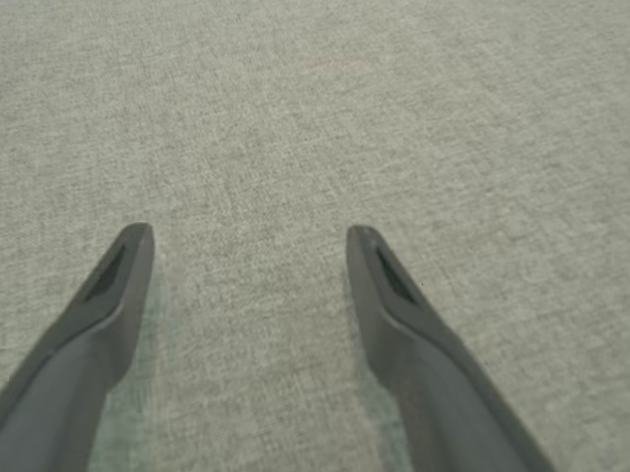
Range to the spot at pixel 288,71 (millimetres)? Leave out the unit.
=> 159
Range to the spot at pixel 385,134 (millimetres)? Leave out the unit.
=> 142
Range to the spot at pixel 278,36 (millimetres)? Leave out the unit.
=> 173
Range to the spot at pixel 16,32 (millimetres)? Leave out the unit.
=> 173
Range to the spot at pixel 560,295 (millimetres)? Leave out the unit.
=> 115
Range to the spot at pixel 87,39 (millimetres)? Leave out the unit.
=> 170
